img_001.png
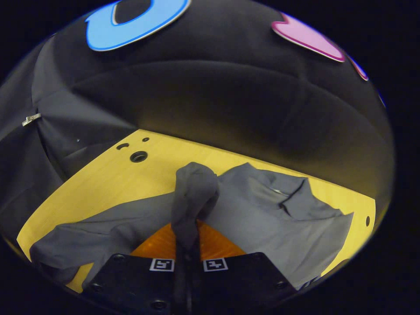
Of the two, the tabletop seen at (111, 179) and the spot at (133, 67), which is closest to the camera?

spot at (133, 67)

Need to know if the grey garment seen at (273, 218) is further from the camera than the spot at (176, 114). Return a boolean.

False

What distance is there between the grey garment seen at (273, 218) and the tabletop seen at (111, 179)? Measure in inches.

13.8

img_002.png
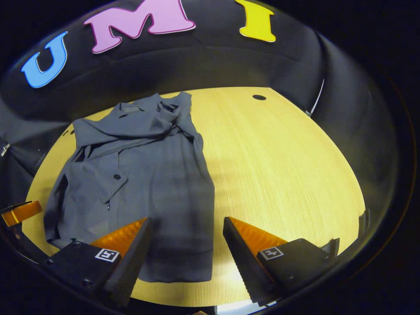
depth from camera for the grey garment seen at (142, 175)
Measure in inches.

9.6

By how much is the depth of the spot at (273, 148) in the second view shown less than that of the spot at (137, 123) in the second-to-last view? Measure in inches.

4.0

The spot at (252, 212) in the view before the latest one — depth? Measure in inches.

8.3

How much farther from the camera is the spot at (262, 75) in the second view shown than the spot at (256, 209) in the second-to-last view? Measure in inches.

10.9

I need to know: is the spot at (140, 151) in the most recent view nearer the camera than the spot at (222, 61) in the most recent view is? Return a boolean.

True

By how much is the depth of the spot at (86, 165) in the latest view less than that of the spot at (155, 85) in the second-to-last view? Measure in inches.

1.8

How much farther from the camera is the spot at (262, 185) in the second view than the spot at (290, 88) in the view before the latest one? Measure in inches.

2.6

